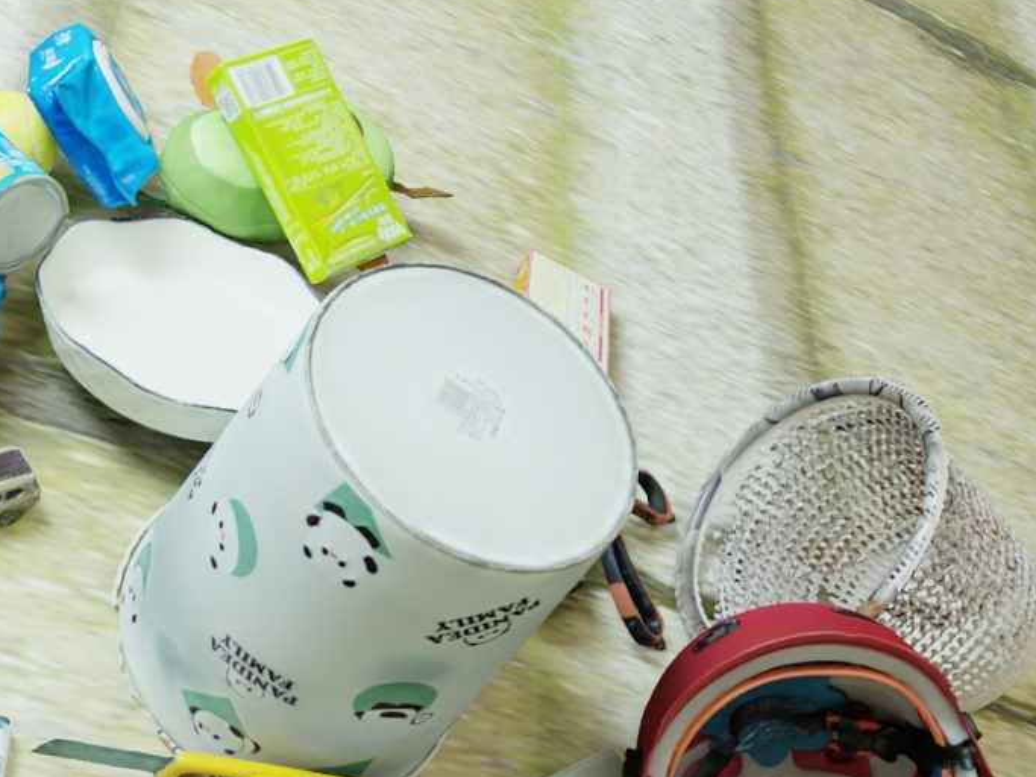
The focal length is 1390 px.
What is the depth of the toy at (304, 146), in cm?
102.3
